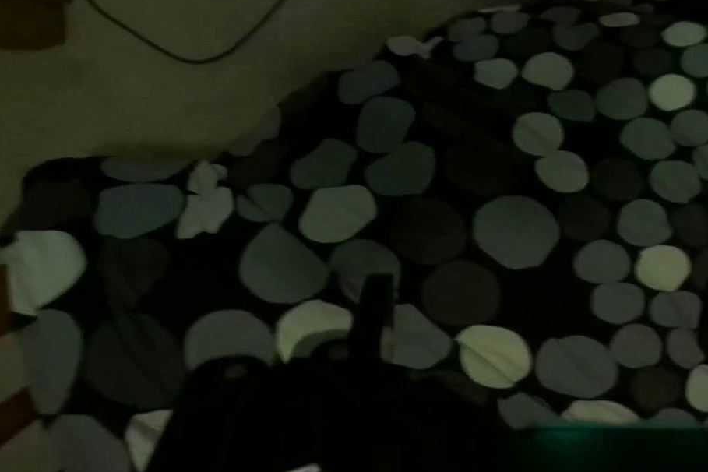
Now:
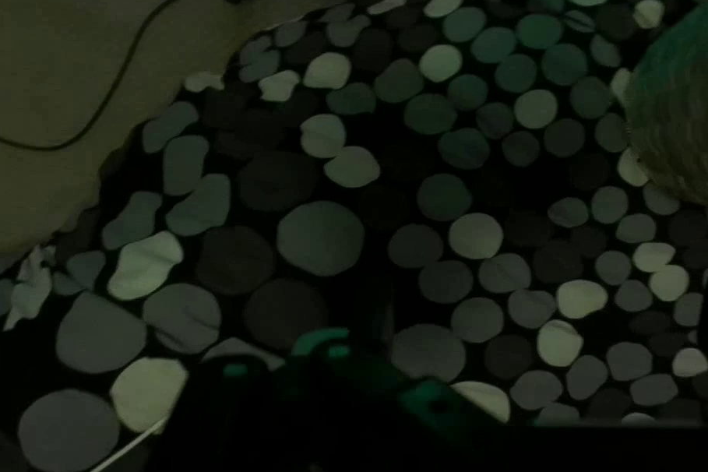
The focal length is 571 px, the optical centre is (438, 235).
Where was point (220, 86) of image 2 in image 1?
[426, 56]
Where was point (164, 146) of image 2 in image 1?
[364, 101]
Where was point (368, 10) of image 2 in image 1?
[599, 20]
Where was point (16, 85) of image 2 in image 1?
out of view
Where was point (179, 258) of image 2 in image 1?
[373, 215]
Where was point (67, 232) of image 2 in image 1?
[240, 156]
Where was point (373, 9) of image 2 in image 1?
[605, 21]
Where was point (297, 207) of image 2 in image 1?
[499, 196]
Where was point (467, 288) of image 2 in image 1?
[635, 313]
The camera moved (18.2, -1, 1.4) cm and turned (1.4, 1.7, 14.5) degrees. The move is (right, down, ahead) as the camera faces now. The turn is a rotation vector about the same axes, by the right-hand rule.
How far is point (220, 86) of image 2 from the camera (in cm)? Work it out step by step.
In image 1: (426, 56)
Lens distortion: small
Without the rotation = (426, 56) rotated by (-1.4, -1.7, -14.5) degrees = (367, 81)
Parallax in x = 367 - 220 = 147 px
Pixels from centre = 367 - 438 = -71 px
Depth = (focal length * move right - pixels from centre * move ahead) / parallax = (571 * 18.2 - (-71) * 1.4) / 147 = (10392.2 - (-99.4)) / 147 = 10491.6 / 147 = 71.4 cm
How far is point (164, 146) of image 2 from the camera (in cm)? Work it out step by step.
In image 1: (364, 101)
Lens distortion: small
Without the rotation = (364, 101) rotated by (-1.4, -1.7, -14.5) degrees = (318, 140)
Parallax in x = 318 - 164 = 154 px
Pixels from centre = 318 - 438 = -120 px
Depth = (focal length * move right - pixels from centre * move ahead) / parallax = (571 * 18.2 - (-120) * 1.4) / 154 = (10392.2 - (-168)) / 154 = 10560.2 / 154 = 68.6 cm
